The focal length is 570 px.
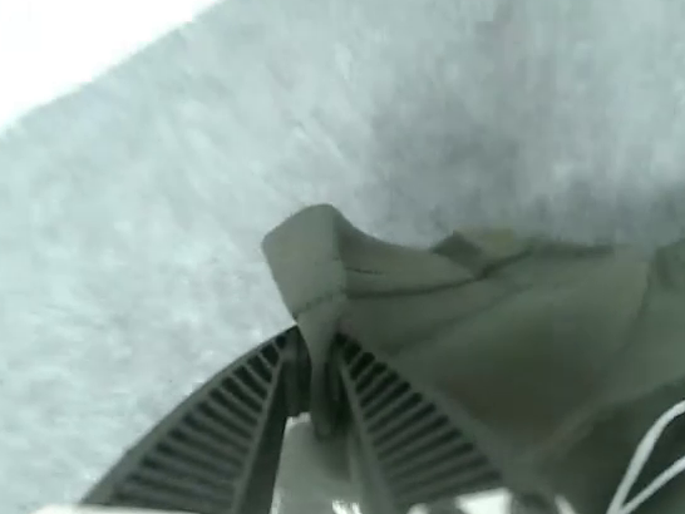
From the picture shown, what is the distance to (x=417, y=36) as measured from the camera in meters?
0.196

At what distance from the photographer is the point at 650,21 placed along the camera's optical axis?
186mm

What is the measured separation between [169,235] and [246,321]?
4.3 cm

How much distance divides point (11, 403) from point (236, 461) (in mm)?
169

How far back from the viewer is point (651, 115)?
187mm

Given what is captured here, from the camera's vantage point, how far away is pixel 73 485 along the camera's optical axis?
0.706 feet

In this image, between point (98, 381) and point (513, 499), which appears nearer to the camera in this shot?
point (513, 499)

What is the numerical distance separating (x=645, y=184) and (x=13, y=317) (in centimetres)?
23.0

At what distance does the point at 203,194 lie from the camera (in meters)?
0.209

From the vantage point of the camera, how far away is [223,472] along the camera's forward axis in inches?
3.45

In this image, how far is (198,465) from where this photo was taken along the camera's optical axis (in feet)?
0.291

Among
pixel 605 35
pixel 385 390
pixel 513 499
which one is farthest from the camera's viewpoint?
pixel 605 35

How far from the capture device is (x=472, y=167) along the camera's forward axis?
0.194 m

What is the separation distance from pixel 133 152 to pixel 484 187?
12.9 cm

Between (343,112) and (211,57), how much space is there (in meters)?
0.054

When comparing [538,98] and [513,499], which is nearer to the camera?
[513,499]

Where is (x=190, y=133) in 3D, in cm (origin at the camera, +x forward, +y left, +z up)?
(20.9, 5.6, 4.6)

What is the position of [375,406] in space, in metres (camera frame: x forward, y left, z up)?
(0.102, -0.006, -0.026)

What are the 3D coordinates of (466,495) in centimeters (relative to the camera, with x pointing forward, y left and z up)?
(8.2, -1.7, -3.3)

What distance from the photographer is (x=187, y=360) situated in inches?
8.27

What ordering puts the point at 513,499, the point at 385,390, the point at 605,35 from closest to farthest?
1. the point at 513,499
2. the point at 385,390
3. the point at 605,35

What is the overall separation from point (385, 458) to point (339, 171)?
12.7 centimetres

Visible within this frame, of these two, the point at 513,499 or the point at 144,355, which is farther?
the point at 144,355
